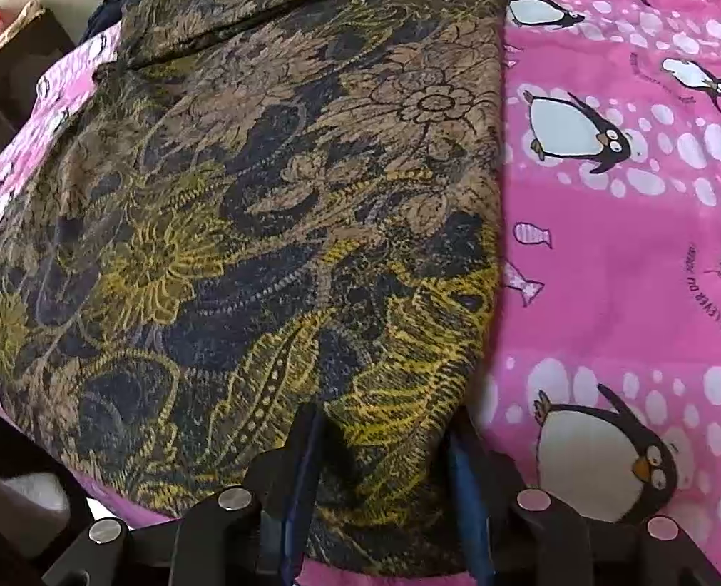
Roughly how far is the point at <40, 243> from the point at <168, 141> in the actual scene (metres)? Answer in a sentence.
Answer: As the crow flies, the point at <40, 243> to the point at <168, 141> is 0.135 meters.
Could you estimate how far the point at <602, 58> is from the camera (metres)? Answer in a sentence.
Answer: The point at <602, 58> appears at a camera distance of 0.197 meters.
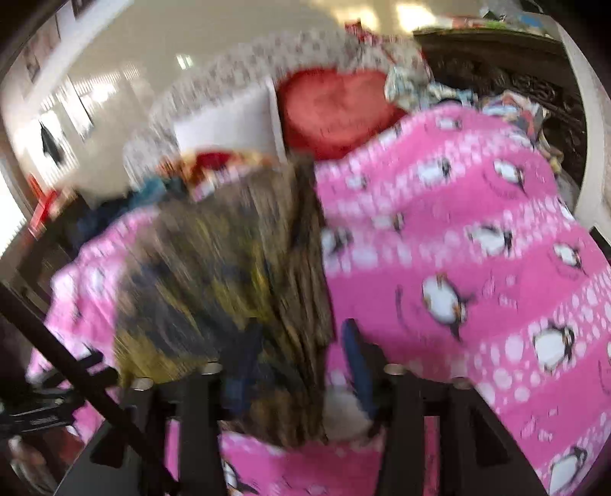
Roughly how far is the point at <333, 294> from the point at <236, 194> in the actual scene (metres)? Answer in a sentence.
Answer: As the crow flies, the point at <333, 294> to the point at <236, 194> is 0.113 meters.
Could you estimate how far the point at <379, 156> is from the camera (metres)? Answer in a sentence.
Answer: The point at <379, 156> appears at a camera distance of 0.353 meters.
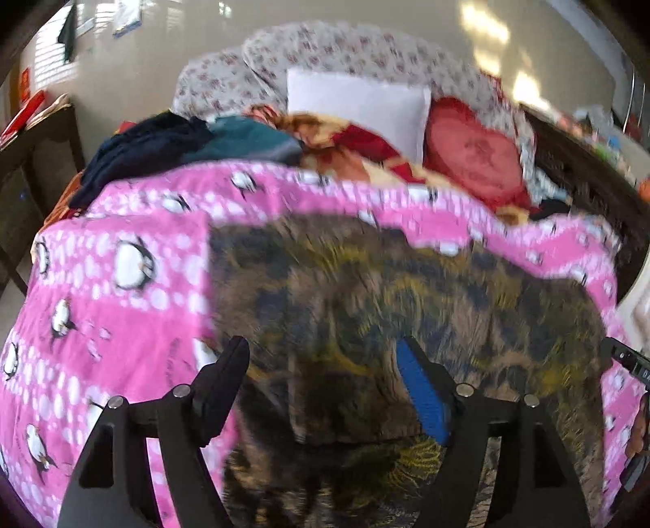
Roughly how far is the point at <304, 82> from the point at <349, 170> in the actual scene (metres)? Answer in a sentence.
Answer: As the crow flies, the point at <304, 82> to the point at <349, 170> is 0.320 meters.
Could you estimate how far the point at <381, 466> is from the camera (metres)? Answer in a sentence.
Answer: The point at <381, 466> appears at a camera distance of 0.120 meters.
